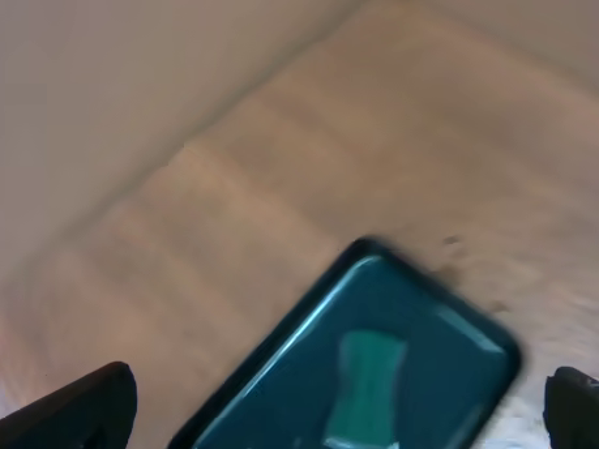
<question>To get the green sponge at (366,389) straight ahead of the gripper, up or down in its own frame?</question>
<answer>down</answer>
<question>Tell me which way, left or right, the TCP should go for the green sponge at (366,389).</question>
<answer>right</answer>
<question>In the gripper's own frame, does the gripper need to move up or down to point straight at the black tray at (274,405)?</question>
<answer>down</answer>
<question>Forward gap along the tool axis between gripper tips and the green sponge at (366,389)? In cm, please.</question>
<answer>20.9 centimetres</answer>
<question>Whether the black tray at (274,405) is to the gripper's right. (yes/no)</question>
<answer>no</answer>
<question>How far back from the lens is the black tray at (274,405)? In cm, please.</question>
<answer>37.7 centimetres</answer>
